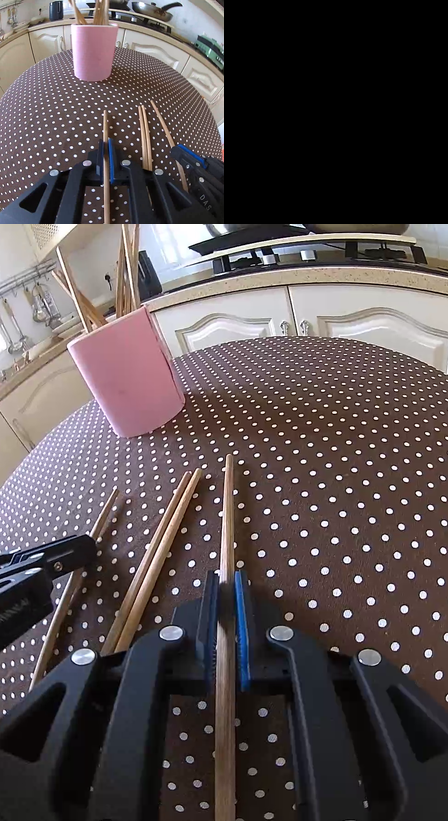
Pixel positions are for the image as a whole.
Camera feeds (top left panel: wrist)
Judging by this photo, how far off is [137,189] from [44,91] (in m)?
0.197

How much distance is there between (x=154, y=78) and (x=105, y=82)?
0.405 ft

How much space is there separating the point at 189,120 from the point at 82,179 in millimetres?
215

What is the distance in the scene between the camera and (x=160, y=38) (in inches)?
15.84

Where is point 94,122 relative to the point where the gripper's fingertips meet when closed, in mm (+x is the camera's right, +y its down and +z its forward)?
(-15, -24, 14)

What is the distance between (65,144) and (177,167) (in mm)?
159

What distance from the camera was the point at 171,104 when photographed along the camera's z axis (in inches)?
7.57

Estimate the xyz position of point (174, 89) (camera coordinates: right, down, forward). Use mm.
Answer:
(154, -56, 226)

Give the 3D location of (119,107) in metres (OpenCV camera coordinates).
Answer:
(0.012, -0.008, 0.166)

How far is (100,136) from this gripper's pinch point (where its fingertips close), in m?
0.010

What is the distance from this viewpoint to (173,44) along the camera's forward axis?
405mm

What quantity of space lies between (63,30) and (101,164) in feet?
2.479

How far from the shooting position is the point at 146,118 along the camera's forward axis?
15.7cm

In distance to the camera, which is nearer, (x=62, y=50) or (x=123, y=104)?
(x=123, y=104)

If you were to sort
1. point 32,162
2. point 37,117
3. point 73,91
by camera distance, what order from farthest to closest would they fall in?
point 73,91 > point 37,117 > point 32,162

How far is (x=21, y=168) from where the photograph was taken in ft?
0.271

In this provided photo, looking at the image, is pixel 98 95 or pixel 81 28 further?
pixel 98 95

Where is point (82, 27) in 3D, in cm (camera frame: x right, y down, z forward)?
(-3.4, -10.5, 9.6)

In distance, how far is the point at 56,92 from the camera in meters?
0.165

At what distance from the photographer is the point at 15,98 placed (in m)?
0.143

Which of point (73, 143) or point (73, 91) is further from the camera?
point (73, 91)

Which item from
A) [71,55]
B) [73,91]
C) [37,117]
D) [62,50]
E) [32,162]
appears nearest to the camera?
[32,162]

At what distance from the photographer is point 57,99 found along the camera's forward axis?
0.513 feet

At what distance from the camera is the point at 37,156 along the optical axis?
0.100m

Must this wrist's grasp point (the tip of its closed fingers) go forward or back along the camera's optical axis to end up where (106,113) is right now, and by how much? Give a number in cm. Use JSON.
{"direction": "forward", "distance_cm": 2.5}

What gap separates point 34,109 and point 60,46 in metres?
0.681

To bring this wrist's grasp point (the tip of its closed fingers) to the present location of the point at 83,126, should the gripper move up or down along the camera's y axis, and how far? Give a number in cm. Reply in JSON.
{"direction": "up", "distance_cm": 2.0}
